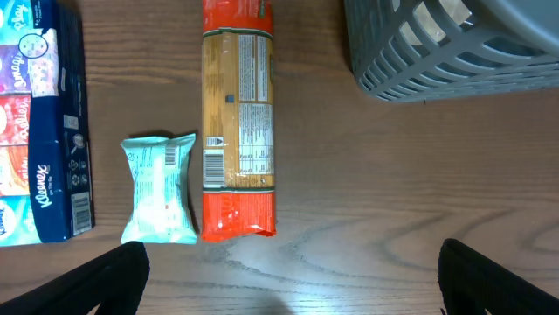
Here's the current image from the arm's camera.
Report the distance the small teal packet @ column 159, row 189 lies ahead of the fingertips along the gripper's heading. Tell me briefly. 19.7 cm along the approach axis.
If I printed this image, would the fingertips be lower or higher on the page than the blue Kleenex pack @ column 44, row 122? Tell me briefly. In the image, the fingertips appear lower than the blue Kleenex pack @ column 44, row 122.
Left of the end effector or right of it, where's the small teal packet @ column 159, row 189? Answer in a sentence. Pretty sure it's left.
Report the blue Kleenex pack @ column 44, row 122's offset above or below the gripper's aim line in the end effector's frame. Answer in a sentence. Shift 2.4 cm down.
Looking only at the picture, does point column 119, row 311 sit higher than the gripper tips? No.
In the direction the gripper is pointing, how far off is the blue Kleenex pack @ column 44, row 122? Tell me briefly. About 20.8 cm, forward only.
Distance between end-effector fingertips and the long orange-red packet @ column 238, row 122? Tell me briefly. Something like 24.0 cm.
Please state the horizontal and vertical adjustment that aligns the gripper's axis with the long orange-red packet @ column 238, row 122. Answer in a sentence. Shift 4.9 cm left and 3.3 cm down.
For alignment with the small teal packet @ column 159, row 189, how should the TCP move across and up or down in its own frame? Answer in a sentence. It's 13.6 cm left and 9.9 cm down.
